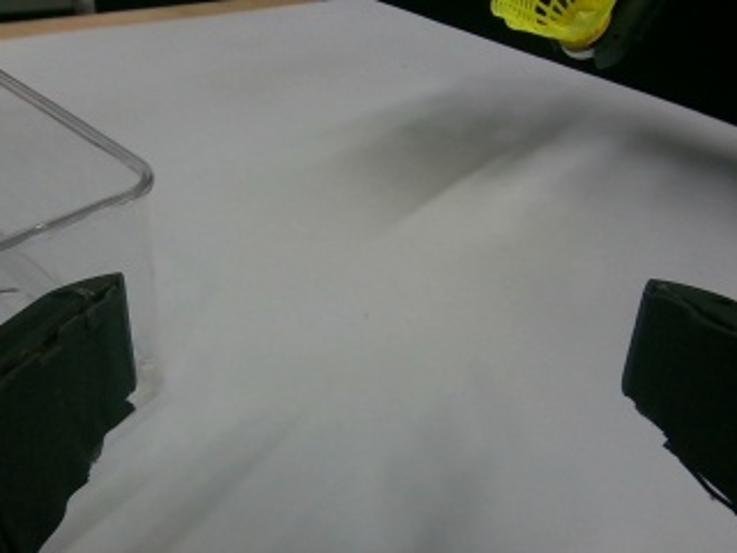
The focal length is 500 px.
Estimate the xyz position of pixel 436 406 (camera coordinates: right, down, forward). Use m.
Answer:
(0.024, 0.047, 0.181)

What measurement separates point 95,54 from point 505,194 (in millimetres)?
310

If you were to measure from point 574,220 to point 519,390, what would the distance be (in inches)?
5.89

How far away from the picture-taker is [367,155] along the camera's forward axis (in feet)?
1.040

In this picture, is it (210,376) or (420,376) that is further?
(420,376)

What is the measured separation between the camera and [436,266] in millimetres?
244

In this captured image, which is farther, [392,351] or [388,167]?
[388,167]

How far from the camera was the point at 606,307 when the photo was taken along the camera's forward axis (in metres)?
0.248

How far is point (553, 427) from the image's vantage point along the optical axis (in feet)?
0.610

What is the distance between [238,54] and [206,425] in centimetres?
34.8

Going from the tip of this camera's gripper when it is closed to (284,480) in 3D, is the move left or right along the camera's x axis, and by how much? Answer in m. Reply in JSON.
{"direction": "left", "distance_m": 0.026}

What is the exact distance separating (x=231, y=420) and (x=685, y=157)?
428 millimetres

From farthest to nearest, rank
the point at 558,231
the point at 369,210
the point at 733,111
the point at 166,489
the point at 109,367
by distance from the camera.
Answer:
the point at 733,111 → the point at 558,231 → the point at 369,210 → the point at 166,489 → the point at 109,367

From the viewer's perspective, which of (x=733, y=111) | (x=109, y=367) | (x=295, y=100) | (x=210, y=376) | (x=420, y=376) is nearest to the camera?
(x=109, y=367)

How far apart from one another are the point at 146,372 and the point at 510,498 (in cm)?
12.0

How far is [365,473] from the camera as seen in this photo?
0.510 feet

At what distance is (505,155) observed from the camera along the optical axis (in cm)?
35.8

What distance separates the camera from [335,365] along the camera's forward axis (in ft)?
0.606

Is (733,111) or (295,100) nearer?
(295,100)

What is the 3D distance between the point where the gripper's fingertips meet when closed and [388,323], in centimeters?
9.4

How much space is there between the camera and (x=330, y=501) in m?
0.146

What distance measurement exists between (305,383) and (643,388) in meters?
0.114

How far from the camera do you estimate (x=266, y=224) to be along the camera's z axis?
24.0 cm

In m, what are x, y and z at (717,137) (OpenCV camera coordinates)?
(0.322, -0.129, 0.485)

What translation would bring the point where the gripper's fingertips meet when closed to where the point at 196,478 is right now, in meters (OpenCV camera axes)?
(-0.051, 0.051, 0.028)

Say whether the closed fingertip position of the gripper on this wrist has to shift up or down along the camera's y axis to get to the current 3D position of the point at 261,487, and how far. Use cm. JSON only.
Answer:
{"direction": "down", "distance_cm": 5.4}

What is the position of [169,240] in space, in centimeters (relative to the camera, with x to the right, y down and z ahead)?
(-8.9, -1.6, 21.7)
